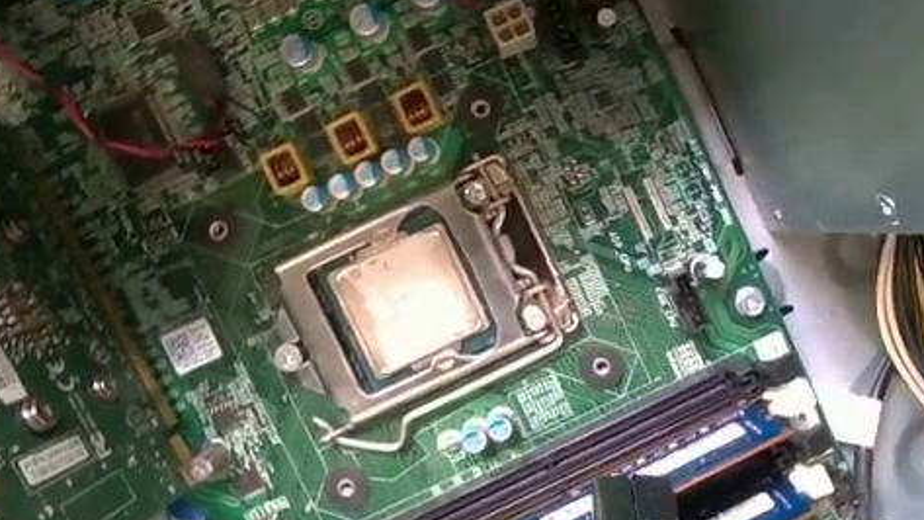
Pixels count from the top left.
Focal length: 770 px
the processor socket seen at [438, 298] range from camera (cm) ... 19.8
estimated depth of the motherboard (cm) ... 19.6
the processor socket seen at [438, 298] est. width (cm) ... 6.8
